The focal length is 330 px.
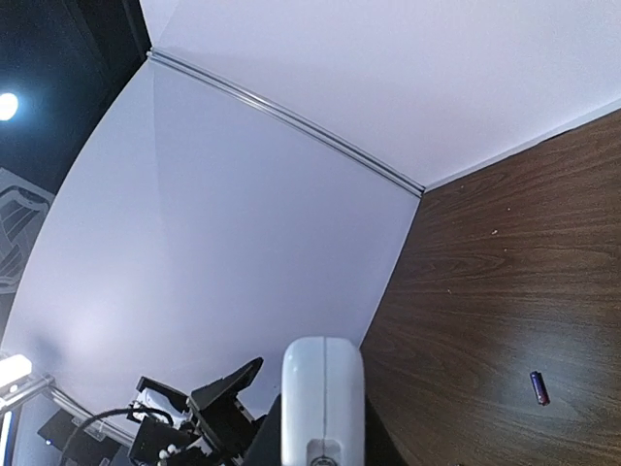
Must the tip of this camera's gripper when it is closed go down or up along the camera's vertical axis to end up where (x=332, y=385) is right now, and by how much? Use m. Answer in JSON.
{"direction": "up", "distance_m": 0.022}

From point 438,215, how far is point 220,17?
0.700 metres

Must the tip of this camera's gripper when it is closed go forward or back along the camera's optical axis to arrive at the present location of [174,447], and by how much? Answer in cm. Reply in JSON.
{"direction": "forward", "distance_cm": 18.1}

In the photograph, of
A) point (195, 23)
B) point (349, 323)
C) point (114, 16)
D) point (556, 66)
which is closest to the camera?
point (556, 66)

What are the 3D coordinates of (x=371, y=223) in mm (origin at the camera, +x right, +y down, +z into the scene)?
(161, -20, 936)

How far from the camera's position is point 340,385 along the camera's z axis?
0.209 feet

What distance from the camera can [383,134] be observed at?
815 millimetres

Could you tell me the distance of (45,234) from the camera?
0.705 meters

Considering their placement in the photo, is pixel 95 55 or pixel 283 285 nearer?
pixel 283 285

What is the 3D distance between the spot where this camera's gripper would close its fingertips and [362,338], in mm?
831

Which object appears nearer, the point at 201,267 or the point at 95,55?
the point at 201,267

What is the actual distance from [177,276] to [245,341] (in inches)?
9.61

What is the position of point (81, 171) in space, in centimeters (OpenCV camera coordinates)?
(-66.0, -16.8, 75.7)

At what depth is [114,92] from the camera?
274.0 cm

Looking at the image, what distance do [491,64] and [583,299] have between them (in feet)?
1.298

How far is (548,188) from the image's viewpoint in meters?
0.435

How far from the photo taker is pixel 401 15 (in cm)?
45.5

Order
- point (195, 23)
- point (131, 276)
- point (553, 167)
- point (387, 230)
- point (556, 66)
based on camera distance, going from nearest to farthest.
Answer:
point (556, 66)
point (553, 167)
point (195, 23)
point (131, 276)
point (387, 230)

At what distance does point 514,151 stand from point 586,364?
0.451 metres

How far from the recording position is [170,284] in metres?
0.784

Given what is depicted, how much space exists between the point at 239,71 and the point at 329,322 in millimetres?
729

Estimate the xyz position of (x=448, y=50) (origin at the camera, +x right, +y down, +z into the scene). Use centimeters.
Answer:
(23.0, -31.0, 47.7)

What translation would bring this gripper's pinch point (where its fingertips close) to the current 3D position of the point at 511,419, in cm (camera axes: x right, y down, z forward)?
(24.1, 17.8, 21.6)

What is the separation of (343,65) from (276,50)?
0.170m

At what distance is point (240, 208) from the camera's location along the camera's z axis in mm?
857

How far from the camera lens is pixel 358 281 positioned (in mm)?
898

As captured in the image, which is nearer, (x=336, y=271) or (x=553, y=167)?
(x=553, y=167)
